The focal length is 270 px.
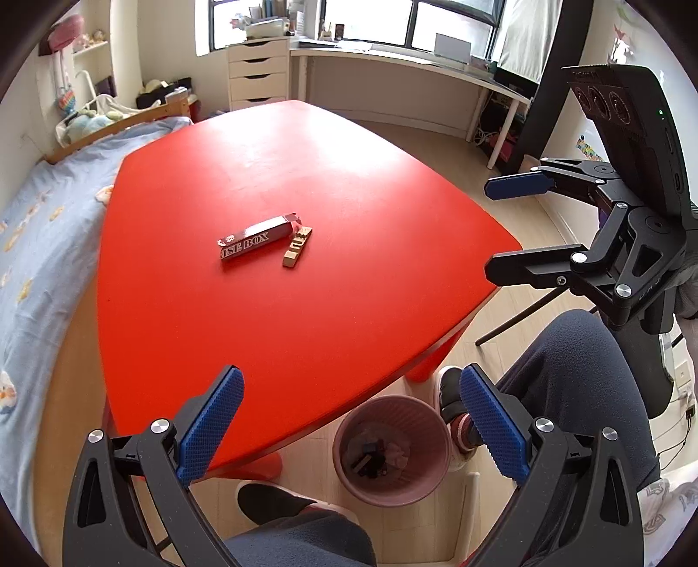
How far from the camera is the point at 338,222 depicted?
30.0 cm

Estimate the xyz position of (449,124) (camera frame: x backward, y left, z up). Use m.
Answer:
(-1.696, -0.762, 1.332)

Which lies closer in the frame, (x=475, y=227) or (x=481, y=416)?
(x=481, y=416)

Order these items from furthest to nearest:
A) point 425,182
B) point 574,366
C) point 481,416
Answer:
point 425,182
point 574,366
point 481,416

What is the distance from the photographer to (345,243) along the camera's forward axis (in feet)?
0.92

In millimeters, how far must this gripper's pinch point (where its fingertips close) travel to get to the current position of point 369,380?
76

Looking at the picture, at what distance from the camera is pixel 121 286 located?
8.66 inches

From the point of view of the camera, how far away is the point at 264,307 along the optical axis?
22.7 centimetres

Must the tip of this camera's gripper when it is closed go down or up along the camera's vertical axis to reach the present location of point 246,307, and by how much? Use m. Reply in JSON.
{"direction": "up", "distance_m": 0.024}

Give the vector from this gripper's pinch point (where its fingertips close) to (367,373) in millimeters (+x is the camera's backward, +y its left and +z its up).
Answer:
(-72, -12, -26)

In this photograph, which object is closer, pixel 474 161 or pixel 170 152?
pixel 170 152

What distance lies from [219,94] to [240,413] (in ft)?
7.32

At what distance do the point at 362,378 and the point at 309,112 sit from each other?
2.027ft

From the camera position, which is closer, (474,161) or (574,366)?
(574,366)

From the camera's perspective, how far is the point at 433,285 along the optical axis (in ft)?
0.85

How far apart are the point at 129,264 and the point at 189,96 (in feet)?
6.54

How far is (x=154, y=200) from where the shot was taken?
0.31 metres

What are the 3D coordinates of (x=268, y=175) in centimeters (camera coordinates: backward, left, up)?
(-35.0, 12.2, 17.4)

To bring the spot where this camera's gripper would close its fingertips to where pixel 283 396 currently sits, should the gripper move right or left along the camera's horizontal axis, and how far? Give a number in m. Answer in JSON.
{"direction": "left", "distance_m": 0.051}

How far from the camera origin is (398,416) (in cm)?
51.8

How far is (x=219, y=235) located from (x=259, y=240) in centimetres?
5.7

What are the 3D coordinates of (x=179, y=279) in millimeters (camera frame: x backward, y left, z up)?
(-234, 178, 16)

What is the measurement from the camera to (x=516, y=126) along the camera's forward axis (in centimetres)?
123.0

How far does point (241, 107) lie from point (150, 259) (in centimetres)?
138.5

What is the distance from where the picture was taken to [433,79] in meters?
1.40

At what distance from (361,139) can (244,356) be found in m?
0.44

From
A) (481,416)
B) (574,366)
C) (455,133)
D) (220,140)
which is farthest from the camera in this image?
(455,133)
